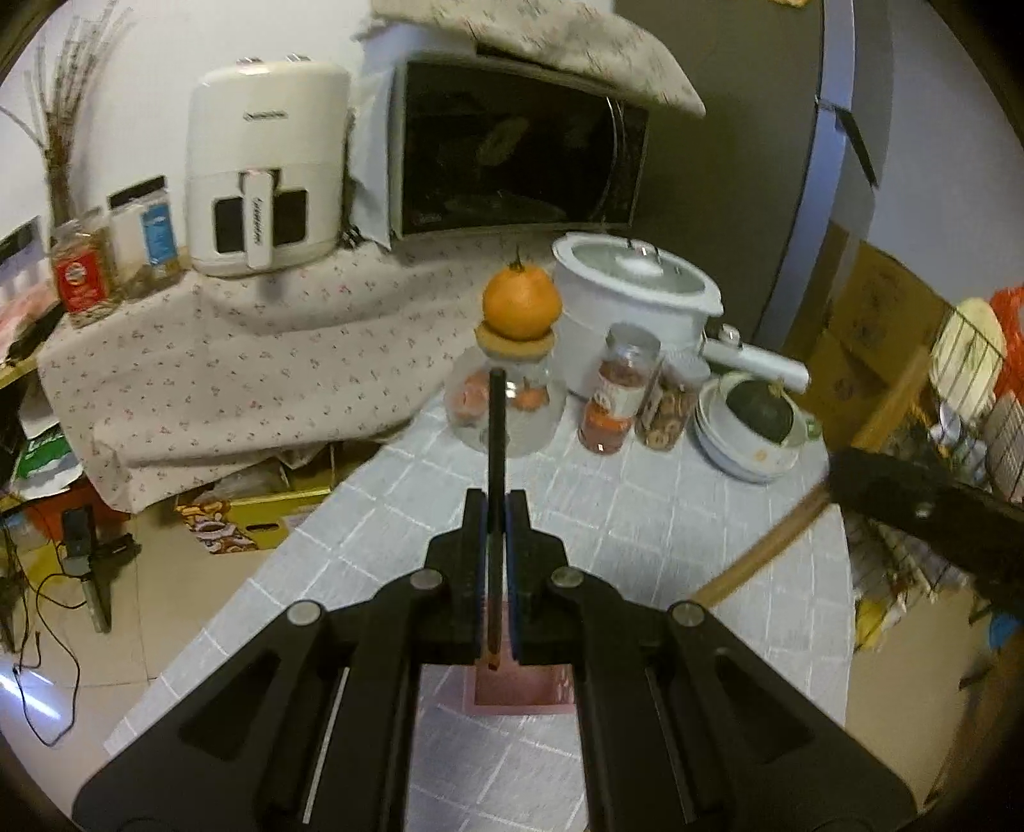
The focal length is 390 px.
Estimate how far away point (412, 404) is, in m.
0.623
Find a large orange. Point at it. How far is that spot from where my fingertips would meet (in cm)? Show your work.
Where the fingertips would meet: at (494, 506), depth ≈ 13.1 cm
Large orange: at (520, 296), depth ≈ 35.7 cm
Forward = object depth - fingertip depth = 35.7 - 13.1 = 22.6 cm
Right of the fingertips ≈ 2.4 cm
Down from the fingertips ≈ -13.6 cm
Straight-line distance = √(forward² + right² + down²) = √(22.6² + 2.4² + (-13.6)²) = 26.5 cm
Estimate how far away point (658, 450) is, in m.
0.466
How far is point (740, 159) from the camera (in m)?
0.549
